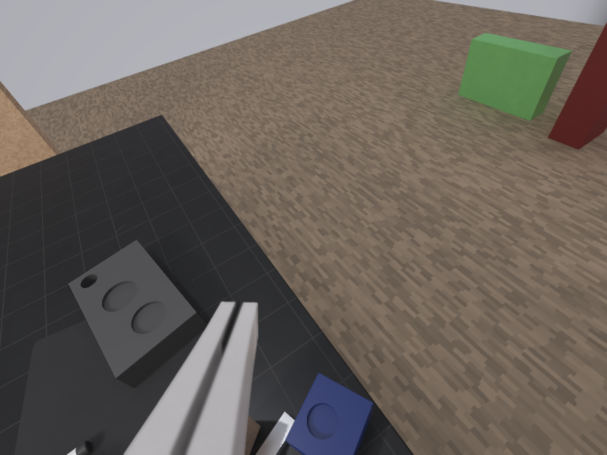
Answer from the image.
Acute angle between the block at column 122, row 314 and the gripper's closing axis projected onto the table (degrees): 45
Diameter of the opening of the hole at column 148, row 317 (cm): 4.3
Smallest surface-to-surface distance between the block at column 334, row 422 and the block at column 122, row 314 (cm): 16.5
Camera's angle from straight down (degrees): 43
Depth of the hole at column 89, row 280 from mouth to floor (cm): 1.6
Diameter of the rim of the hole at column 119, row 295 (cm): 4.6
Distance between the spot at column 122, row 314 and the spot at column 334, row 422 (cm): 28.2
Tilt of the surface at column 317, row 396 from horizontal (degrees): 0
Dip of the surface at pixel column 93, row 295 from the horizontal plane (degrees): 0
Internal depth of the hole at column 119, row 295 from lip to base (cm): 0.5
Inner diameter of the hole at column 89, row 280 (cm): 2.3
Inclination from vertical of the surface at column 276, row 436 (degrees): 90
